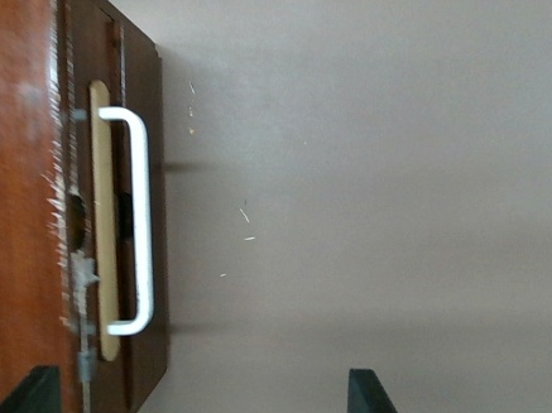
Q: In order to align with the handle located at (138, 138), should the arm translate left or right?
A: Horizontally, the handle located at (138, 138) is offset from the gripper to the left.
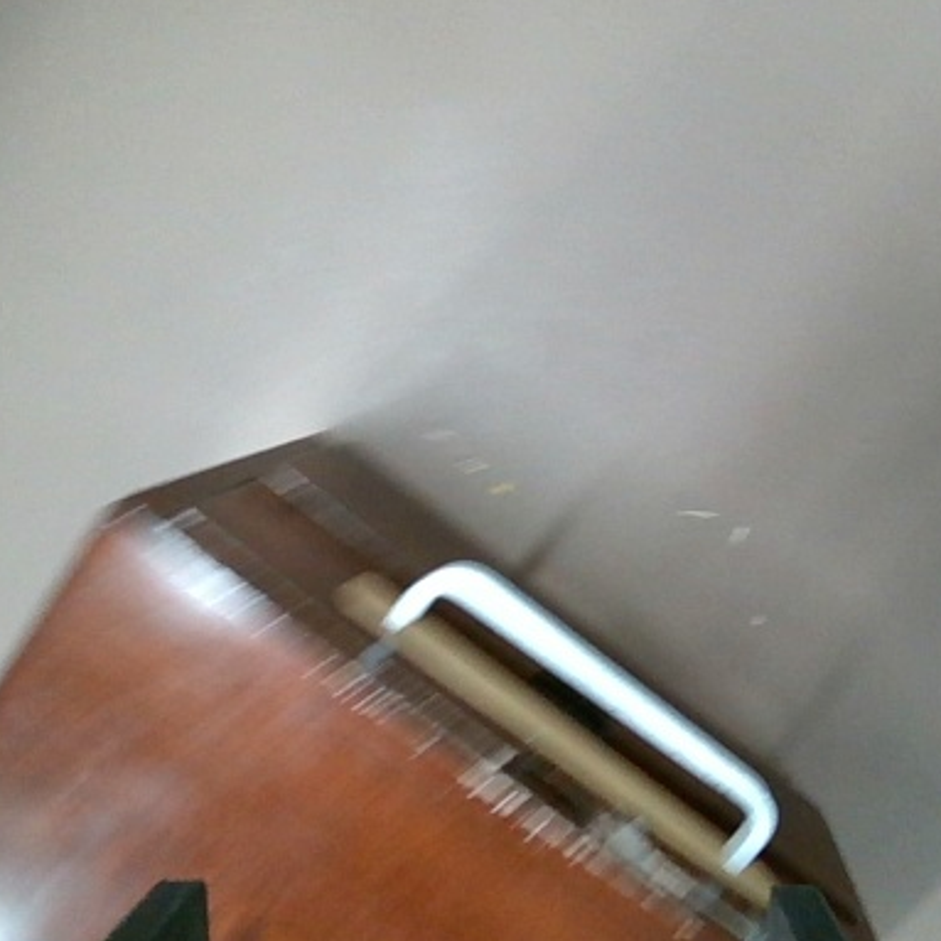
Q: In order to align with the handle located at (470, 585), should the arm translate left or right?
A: Horizontally, the handle located at (470, 585) is offset from the gripper to the left.
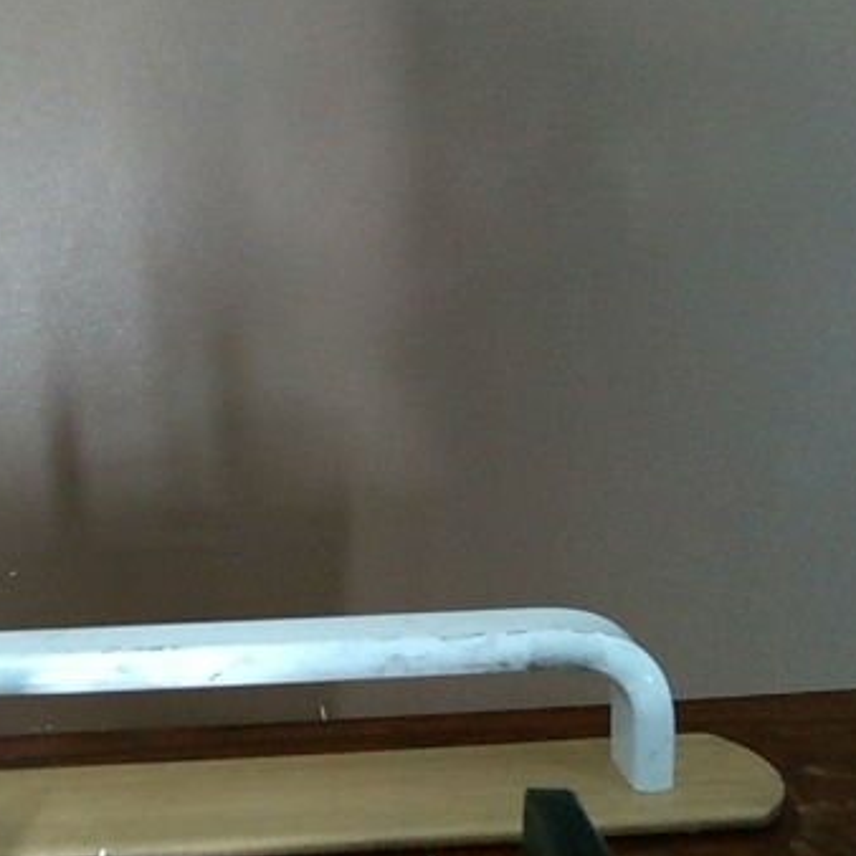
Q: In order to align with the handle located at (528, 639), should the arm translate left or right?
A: Horizontally, the handle located at (528, 639) is offset from the gripper to the right.
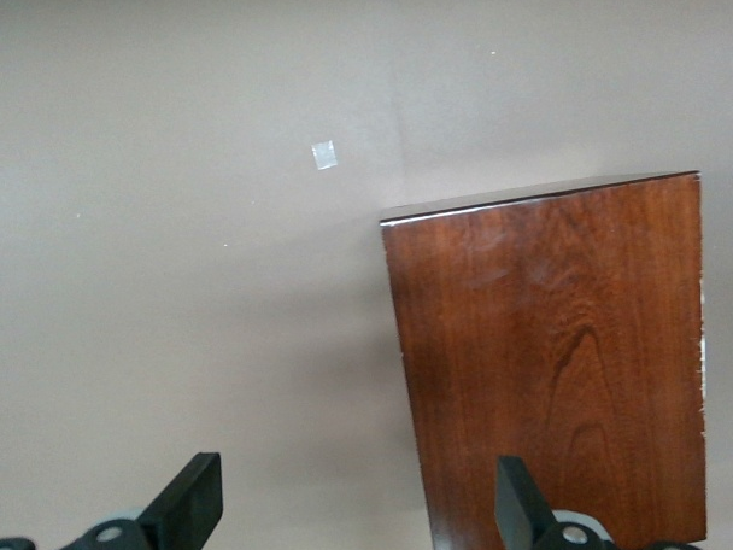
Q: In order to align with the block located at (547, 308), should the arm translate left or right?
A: Horizontally, the block located at (547, 308) is offset from the gripper to the right.
